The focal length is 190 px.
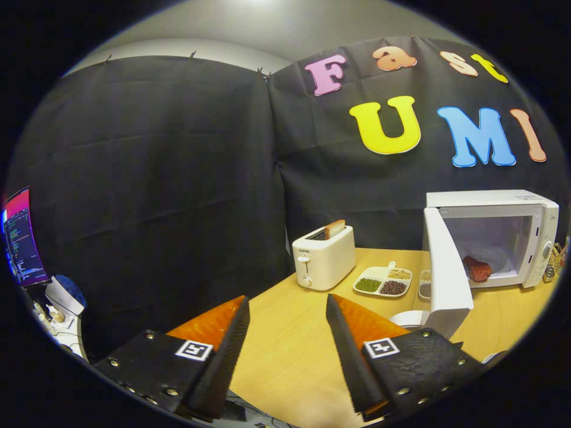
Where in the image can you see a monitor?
(23, 238)

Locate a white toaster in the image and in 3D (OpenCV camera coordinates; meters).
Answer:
(323, 257), at (0.094, 0.122, 0.458)

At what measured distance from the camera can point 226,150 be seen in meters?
0.810

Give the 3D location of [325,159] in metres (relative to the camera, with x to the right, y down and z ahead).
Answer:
(0.186, -0.296, 0.864)

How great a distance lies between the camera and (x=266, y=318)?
395 millimetres

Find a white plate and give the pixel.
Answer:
[409,318]

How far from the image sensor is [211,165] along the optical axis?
2.517ft

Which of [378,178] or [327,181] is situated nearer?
[378,178]

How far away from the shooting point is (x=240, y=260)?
83.6 centimetres

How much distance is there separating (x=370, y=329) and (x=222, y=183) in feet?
2.677

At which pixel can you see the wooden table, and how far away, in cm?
[295,339], 30.7 cm

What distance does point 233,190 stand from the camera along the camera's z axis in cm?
83.1

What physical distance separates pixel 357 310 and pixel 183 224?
733 millimetres

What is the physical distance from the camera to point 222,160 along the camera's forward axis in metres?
0.799

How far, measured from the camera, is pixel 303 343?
0.951ft

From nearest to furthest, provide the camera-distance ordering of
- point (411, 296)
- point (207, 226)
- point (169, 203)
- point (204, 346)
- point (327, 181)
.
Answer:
point (204, 346)
point (411, 296)
point (169, 203)
point (207, 226)
point (327, 181)

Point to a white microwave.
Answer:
(533, 205)

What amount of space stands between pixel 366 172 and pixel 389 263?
0.441 m

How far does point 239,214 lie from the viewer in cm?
84.7

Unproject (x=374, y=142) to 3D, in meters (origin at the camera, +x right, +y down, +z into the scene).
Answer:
(0.379, -0.354, 0.723)

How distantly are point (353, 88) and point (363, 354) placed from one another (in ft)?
3.495

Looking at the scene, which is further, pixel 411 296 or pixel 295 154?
pixel 295 154
